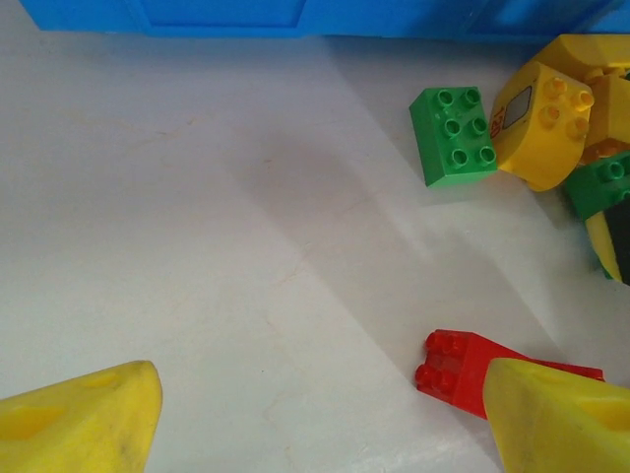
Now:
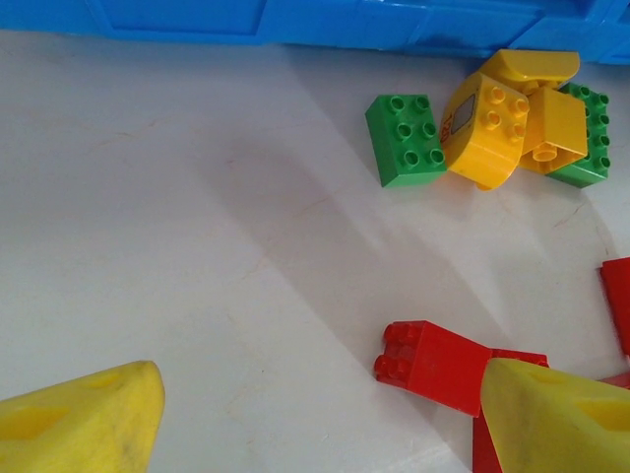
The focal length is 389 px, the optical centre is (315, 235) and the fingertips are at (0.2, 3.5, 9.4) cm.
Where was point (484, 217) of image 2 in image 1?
[537, 219]
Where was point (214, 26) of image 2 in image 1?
[253, 19]
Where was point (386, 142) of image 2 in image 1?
[432, 139]
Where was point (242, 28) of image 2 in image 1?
[282, 20]
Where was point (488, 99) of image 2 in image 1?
[547, 91]
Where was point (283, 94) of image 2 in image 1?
[323, 89]
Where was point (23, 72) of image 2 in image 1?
[64, 73]
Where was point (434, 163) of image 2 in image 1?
[484, 161]
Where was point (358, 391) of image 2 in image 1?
[399, 401]
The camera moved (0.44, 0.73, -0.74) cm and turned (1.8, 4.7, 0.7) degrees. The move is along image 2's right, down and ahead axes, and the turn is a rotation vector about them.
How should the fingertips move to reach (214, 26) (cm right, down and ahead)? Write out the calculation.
Match in image 1: (253, 19)
Lens distortion: small
Corrected for the turn = (253, 19) rotated by (-1.8, -4.7, -0.7) degrees = (219, 32)
Shift in y = 32 - 26 = 6 px, too small to triangulate
Depth ~ 18.1 cm
Right of the camera ~ -4.8 cm
Down from the camera ~ -9.9 cm
Offset = (right, down, depth) - fingertips = (-4.8, -9.9, 18.1) - (0.2, 3.5, 9.4) = (-5.0, -13.4, 8.7) cm
Between the fingers? no
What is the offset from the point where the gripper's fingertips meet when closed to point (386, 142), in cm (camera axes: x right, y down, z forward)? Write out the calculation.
Match in image 1: (432, 139)
Lens distortion: small
Corrected for the turn = (432, 139) rotated by (-1.8, -4.7, -0.7) degrees = (396, 153)
Shift in y = 153 - 142 = 11 px
Pixels from centre = 153 - 235 = -82 px
Depth = (focal length * move down - pixels from centre * move ahead) / shift = (389 * 0.73 - (-82) * (-0.74)) / 11 = (283.97 - 60.68) / 11 = 223.29 / 11 = 20.3 cm
Right of the camera = (x - centre x) * depth / focal length = (386 - 315) * 20.3 / 389 = 3.7 cm
Down from the camera = (y - centre y) * depth / focal length = (142 - 235) * 20.3 / 389 = -4.9 cm
Offset = (right, down, depth) - fingertips = (3.7, -4.9, 20.3) - (0.2, 3.5, 9.4) = (3.5, -8.4, 10.9) cm
Between the fingers? no
